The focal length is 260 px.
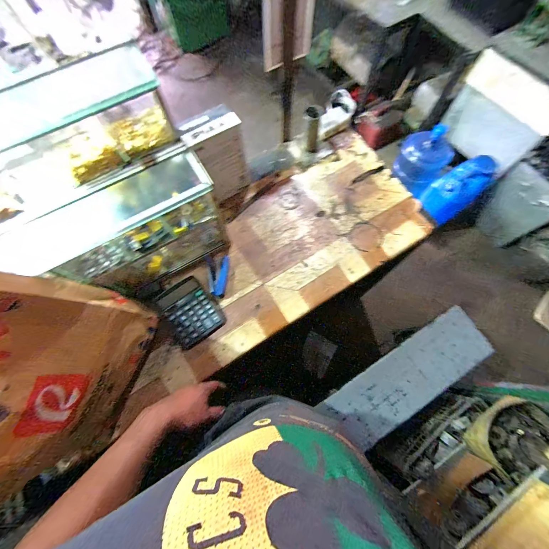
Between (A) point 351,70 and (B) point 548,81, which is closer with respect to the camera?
(B) point 548,81

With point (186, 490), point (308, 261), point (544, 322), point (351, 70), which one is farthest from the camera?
point (351, 70)

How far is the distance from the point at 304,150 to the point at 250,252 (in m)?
0.395

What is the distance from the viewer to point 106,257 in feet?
1.789

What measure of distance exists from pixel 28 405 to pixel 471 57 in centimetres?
220.7

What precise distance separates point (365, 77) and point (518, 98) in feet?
2.788

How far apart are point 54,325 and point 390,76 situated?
83.98 inches

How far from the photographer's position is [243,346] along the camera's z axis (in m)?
0.641

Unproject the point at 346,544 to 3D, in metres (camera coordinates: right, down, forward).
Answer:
(0.058, 0.217, 0.208)

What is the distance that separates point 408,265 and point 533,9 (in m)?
1.373

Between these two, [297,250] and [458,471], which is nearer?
[297,250]

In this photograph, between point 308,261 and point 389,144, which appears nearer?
point 308,261

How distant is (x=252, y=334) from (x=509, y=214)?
175.6 centimetres

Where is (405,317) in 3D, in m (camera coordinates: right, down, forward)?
(0.532, 0.172, 1.050)

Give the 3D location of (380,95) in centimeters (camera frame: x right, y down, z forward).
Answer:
(71.1, -120.3, 173.9)

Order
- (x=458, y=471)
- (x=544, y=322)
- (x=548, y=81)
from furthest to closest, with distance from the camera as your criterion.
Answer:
1. (x=544, y=322)
2. (x=548, y=81)
3. (x=458, y=471)

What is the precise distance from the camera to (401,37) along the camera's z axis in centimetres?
151.6

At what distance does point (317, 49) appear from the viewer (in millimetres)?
2166

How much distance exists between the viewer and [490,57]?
4.365 ft

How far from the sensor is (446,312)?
1.019 metres

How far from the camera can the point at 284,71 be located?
637 millimetres

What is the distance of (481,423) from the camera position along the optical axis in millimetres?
945

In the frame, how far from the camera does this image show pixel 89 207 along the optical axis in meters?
0.625
